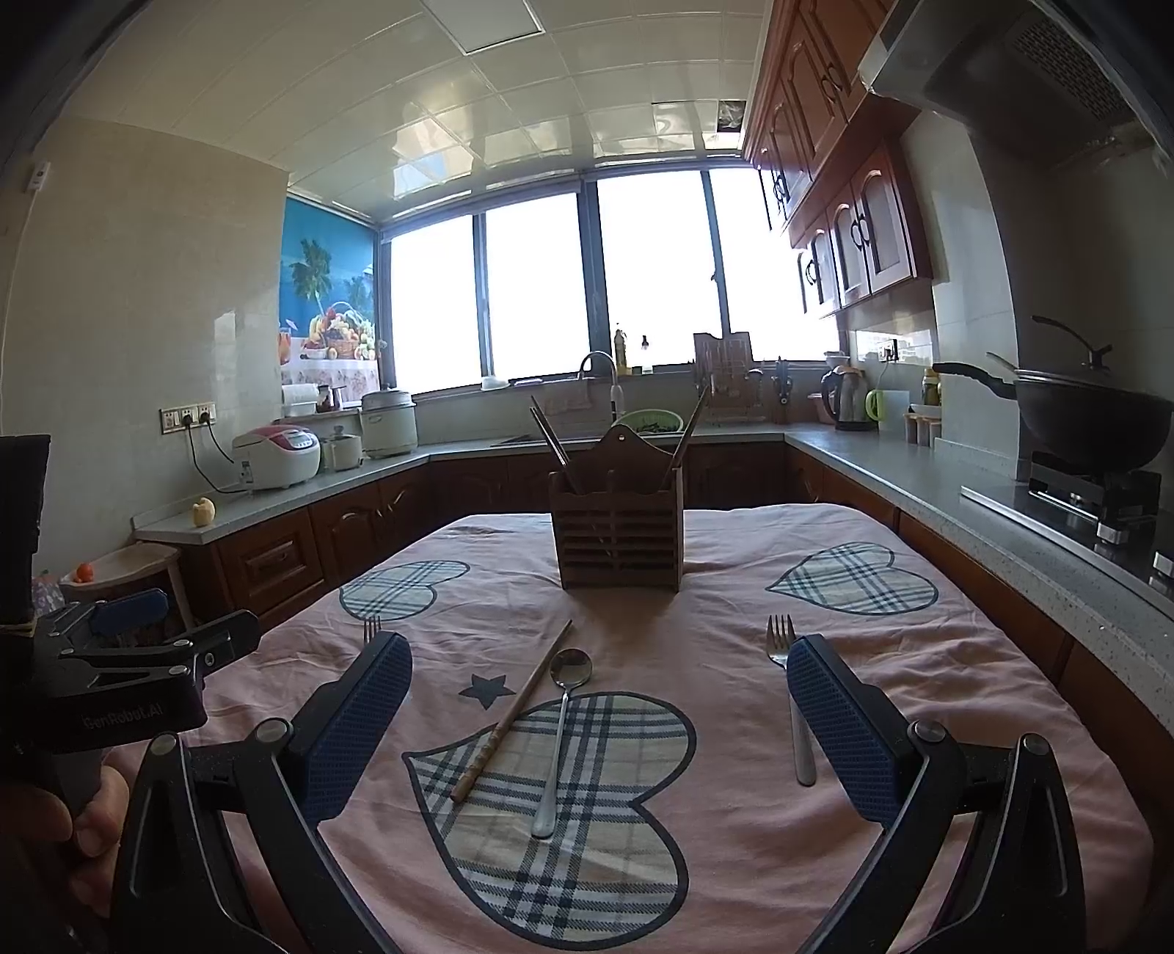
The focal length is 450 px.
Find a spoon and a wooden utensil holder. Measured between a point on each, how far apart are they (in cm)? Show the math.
Spoon: pixel (572, 664), depth ≈ 35.3 cm
Wooden utensil holder: pixel (613, 538), depth ≈ 51.4 cm
Offset in the image plane ≈ 10.0 cm
Depth offset = 51.4 - 35.3 = 16.1 cm
Total distance = sqrt(offset in the image plane^2 + depth offset^2) = sqrt(10.0^2 + 16.1^2) = 19.0 cm
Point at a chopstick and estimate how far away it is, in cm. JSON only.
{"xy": [483, 756], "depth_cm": 26.2}
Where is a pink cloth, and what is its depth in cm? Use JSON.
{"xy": [772, 849], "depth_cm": 17.0}
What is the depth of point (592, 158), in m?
1.949
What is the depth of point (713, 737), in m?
0.269
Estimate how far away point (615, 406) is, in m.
2.045
